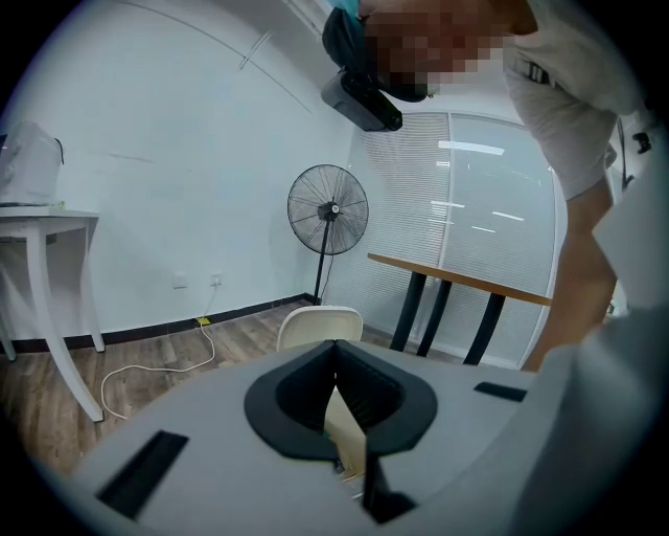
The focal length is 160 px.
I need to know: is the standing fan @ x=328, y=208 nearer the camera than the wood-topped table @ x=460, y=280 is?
no
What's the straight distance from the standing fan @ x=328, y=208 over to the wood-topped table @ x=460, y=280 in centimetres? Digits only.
123
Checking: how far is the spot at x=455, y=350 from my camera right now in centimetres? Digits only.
124
